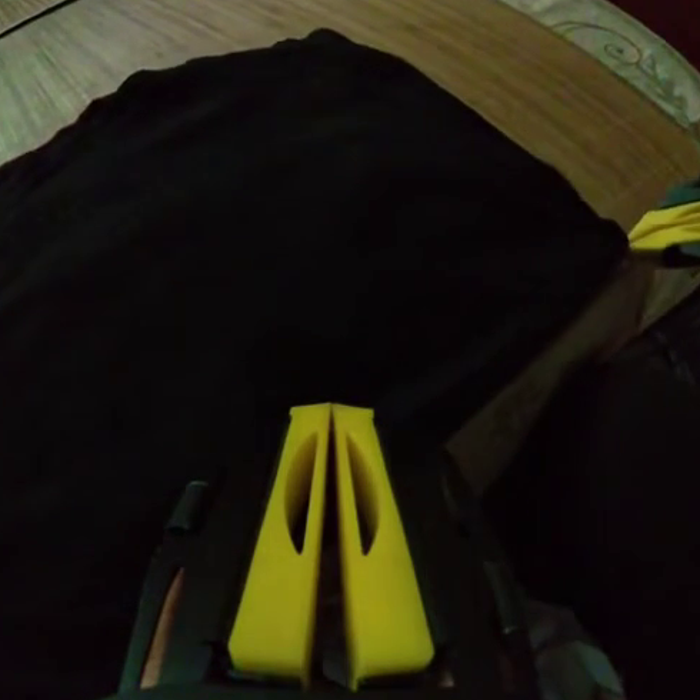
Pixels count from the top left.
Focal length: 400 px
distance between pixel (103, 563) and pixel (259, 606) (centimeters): 16.0
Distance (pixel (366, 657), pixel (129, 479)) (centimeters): 16.8
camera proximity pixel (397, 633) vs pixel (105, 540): pixel (397, 633)
